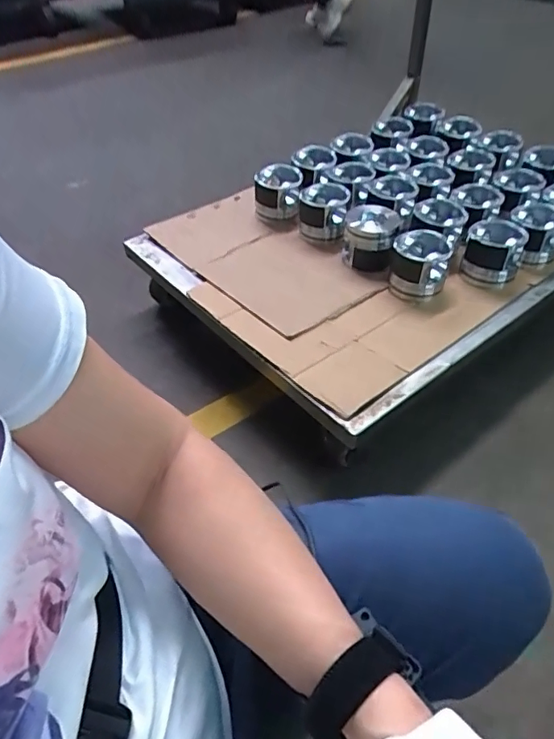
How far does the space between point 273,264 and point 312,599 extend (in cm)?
87.2

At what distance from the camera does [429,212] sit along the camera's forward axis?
1.089m

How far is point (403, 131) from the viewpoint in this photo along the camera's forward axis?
1.299m

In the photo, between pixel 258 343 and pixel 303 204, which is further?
pixel 303 204

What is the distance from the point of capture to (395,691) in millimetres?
253

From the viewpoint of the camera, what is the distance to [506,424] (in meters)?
1.002

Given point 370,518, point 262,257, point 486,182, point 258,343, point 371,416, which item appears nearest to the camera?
point 370,518

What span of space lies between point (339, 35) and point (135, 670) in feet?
6.410

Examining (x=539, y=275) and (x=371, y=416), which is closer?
(x=371, y=416)

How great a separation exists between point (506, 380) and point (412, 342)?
0.230m

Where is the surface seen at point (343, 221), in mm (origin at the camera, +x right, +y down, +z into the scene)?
(139, -308, 1084)

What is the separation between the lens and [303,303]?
1.047 metres

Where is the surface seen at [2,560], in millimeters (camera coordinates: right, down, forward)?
(-105, 73, 199)

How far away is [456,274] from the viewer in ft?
3.539

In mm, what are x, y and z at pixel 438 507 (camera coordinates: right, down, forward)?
(135, 115, 435)

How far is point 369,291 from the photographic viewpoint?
3.477 ft

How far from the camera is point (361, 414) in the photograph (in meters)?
0.826

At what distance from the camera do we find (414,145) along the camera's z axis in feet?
4.157

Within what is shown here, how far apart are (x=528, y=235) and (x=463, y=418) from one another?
394mm

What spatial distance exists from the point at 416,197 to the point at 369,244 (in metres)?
0.172

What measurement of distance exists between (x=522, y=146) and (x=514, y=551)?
120.0 cm

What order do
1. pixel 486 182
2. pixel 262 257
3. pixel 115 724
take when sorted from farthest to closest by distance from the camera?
pixel 486 182 → pixel 262 257 → pixel 115 724
